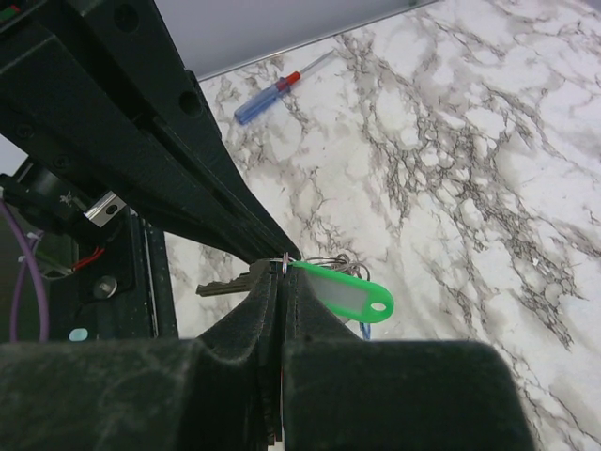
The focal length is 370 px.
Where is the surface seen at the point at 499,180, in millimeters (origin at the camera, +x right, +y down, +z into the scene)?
(238, -57, 444)

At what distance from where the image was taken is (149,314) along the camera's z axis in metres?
0.44

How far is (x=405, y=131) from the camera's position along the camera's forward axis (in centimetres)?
50.0

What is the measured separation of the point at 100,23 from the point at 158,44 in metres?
0.02

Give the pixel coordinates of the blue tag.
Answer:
(365, 329)

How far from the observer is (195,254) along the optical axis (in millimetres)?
460

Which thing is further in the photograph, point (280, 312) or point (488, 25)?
point (488, 25)

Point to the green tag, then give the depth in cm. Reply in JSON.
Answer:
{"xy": [343, 294], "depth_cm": 15.1}

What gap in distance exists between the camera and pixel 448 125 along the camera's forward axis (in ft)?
1.62

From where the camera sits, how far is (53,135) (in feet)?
0.37

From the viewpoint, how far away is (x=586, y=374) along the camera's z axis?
1.112 ft

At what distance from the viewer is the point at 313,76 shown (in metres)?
0.58

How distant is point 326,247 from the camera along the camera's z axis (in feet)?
1.44

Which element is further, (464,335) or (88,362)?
(464,335)

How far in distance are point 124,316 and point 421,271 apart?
1.147 ft

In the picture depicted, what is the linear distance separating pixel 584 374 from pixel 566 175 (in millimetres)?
227

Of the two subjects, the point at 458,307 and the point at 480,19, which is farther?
the point at 480,19

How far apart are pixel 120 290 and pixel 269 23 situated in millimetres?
491

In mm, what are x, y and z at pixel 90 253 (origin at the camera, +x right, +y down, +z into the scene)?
(-275, 32, 472)
